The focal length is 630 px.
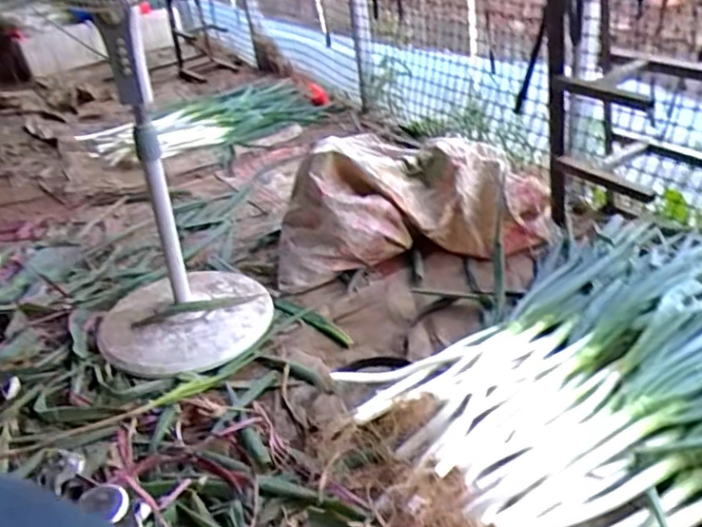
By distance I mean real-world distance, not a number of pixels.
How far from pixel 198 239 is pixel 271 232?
0.169m

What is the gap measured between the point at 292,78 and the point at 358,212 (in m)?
0.571

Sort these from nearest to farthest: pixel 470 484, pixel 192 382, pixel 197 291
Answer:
pixel 470 484, pixel 192 382, pixel 197 291

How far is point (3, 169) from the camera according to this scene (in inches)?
48.92

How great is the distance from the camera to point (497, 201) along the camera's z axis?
140.5 centimetres

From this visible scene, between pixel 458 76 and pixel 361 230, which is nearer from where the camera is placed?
pixel 361 230

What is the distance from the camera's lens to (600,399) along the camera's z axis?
1.021 metres

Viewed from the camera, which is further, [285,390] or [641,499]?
[285,390]

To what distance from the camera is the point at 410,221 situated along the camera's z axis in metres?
1.354

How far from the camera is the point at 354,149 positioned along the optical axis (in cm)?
129.4

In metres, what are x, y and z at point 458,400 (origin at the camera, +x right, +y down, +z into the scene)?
(0.178, 0.227, 1.040)

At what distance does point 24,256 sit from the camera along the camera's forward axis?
3.728ft

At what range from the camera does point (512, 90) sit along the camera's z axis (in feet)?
4.924

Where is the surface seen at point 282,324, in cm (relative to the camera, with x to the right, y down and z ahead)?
(-13.3, 12.0, 122.6)

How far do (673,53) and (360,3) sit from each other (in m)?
0.657

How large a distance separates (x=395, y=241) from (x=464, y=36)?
1.780 ft

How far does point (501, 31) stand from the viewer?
1.475 m

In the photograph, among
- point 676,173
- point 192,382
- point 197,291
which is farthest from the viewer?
point 676,173

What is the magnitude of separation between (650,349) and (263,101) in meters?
1.074

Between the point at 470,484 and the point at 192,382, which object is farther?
the point at 192,382

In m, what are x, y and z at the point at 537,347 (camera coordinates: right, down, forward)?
(0.339, 0.153, 1.135)

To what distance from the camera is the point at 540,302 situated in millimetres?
1193

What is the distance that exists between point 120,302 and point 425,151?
0.717 meters
